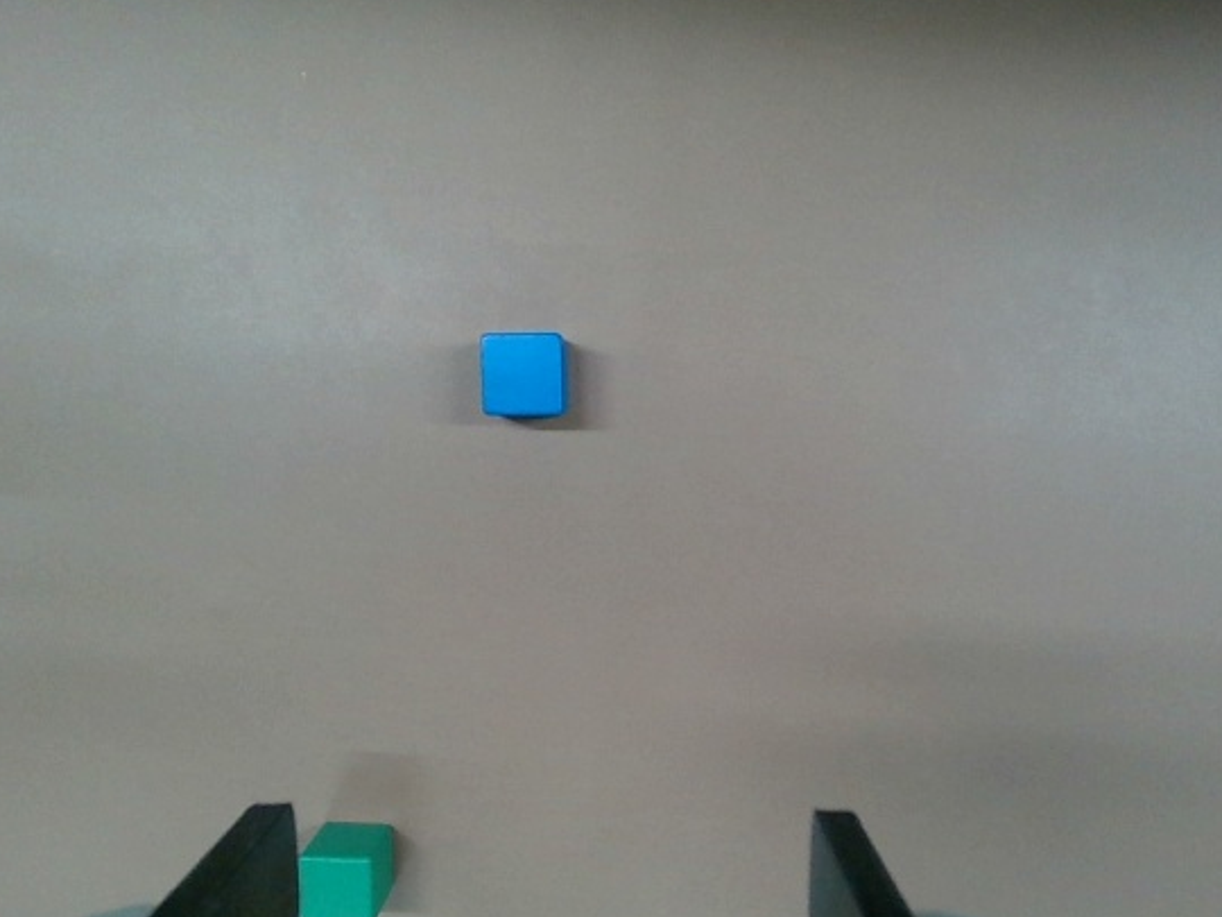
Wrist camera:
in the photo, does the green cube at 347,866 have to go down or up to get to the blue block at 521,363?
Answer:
up
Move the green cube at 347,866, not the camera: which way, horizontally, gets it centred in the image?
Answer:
right
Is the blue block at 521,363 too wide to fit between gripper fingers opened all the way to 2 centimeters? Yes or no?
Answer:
yes
